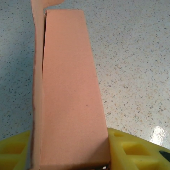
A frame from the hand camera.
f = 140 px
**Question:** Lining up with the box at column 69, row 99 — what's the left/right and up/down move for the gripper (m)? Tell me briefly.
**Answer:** 0.003 meters left and 0.025 meters up.

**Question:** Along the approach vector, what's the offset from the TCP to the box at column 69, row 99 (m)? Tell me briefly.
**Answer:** Close to 0.005 meters.

